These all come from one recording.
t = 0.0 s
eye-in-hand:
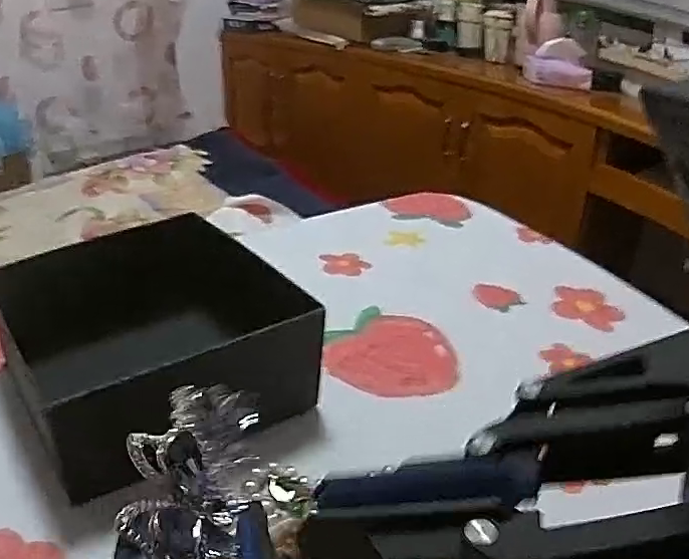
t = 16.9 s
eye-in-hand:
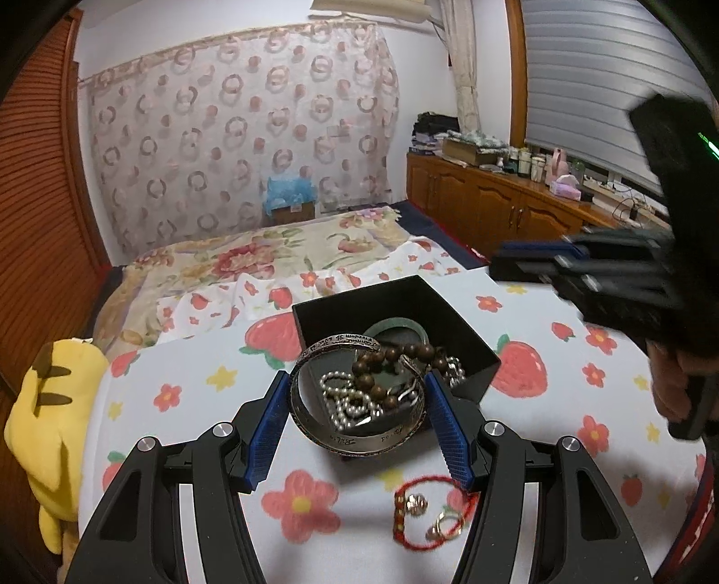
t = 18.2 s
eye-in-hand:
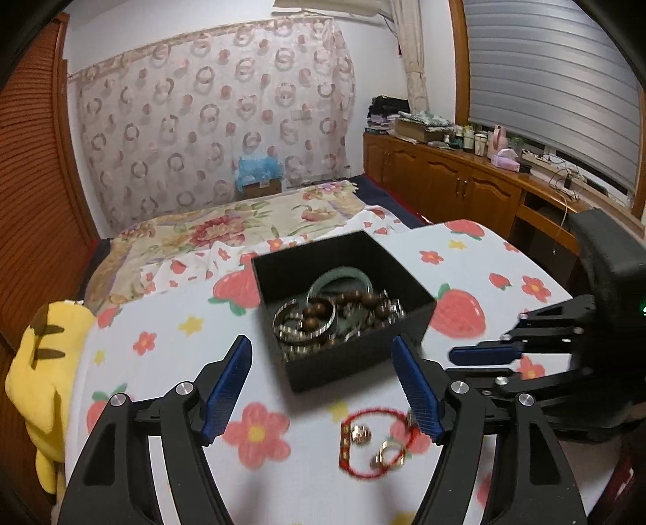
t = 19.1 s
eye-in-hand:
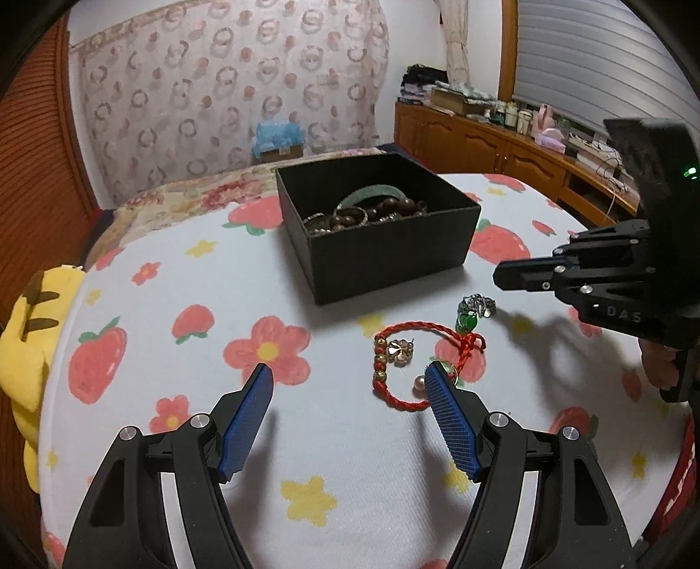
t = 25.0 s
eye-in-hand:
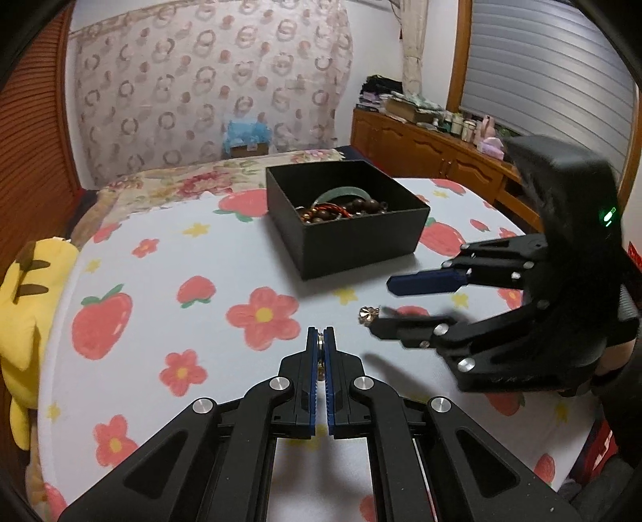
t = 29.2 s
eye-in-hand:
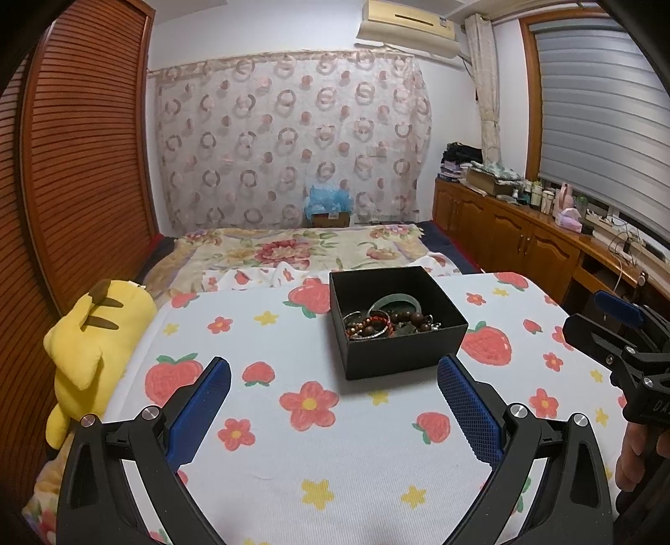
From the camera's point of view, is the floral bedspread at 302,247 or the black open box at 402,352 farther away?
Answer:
floral bedspread
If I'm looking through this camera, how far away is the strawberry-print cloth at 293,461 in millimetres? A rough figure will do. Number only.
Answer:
175
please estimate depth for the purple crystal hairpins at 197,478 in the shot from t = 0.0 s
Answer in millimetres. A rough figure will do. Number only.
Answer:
115
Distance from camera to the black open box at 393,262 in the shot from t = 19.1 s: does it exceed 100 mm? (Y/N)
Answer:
Y
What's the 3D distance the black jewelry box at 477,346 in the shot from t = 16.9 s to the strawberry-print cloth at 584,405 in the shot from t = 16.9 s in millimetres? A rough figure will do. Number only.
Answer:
149
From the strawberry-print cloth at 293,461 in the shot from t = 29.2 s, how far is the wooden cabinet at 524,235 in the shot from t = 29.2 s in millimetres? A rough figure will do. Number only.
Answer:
1602
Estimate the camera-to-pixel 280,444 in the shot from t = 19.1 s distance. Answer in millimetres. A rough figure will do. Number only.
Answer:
119
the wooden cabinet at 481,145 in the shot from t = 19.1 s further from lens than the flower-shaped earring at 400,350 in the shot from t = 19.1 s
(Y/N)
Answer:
Y
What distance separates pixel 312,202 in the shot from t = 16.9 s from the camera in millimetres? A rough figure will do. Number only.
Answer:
1820
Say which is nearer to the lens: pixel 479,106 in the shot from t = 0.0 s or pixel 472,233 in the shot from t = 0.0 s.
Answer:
pixel 472,233 in the shot from t = 0.0 s
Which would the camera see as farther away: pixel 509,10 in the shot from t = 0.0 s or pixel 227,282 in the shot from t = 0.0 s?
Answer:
pixel 509,10 in the shot from t = 0.0 s
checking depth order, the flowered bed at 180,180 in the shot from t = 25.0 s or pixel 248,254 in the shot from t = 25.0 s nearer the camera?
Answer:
pixel 248,254 in the shot from t = 25.0 s
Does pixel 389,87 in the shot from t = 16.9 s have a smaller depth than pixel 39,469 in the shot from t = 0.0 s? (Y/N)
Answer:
N
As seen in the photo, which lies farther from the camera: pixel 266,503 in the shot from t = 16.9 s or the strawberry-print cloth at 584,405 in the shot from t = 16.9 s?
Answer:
strawberry-print cloth at 584,405 in the shot from t = 16.9 s
